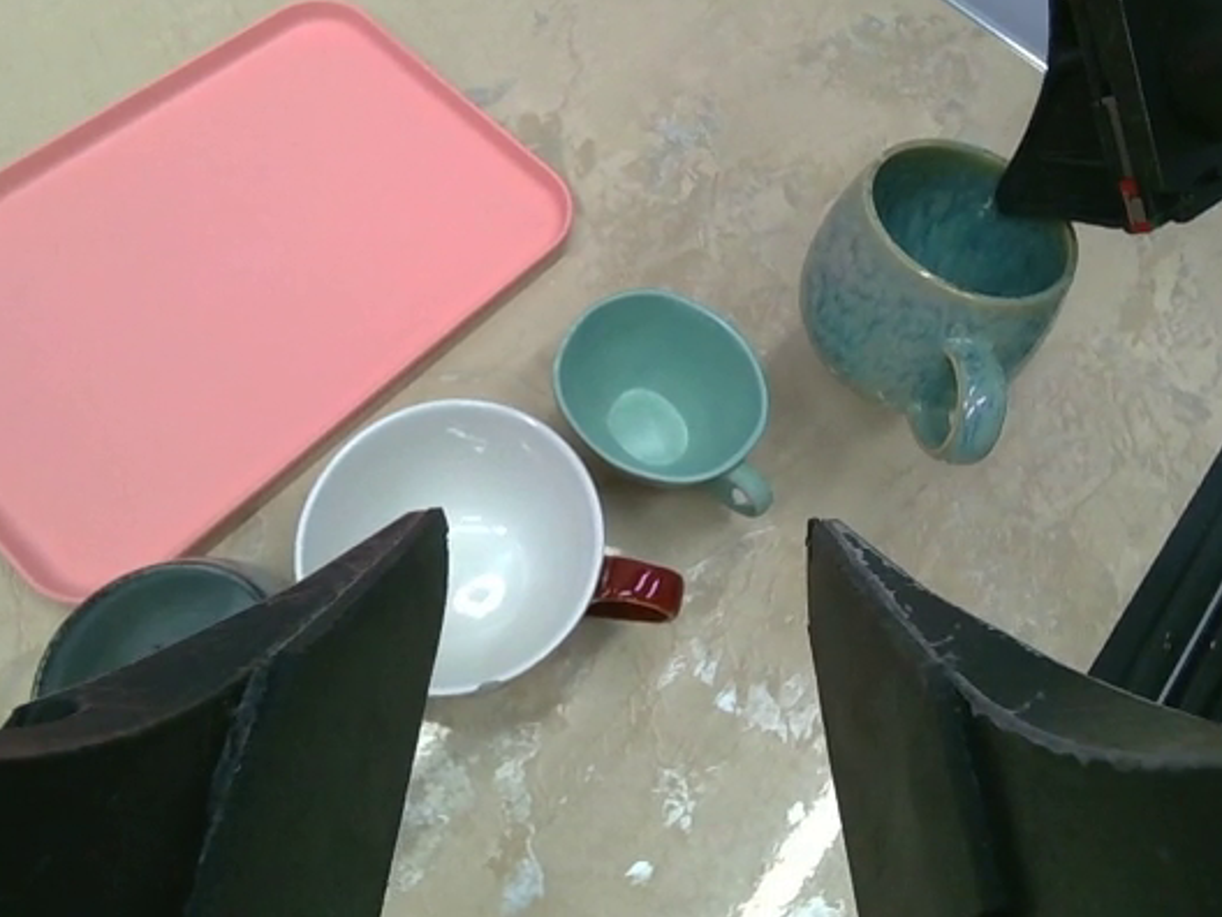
the small teal cup seen at <660, 390> camera distance ... 44.6 cm
closer: the red handle seen at <639, 589> or the counter seen at <683, 33> ... the red handle
shallower of the dark green round cup seen at <142, 624> and the flat pink plastic tray seen at <218, 265> ... the dark green round cup
the small teal cup seen at <660, 390> grip opening ... 9.6 cm
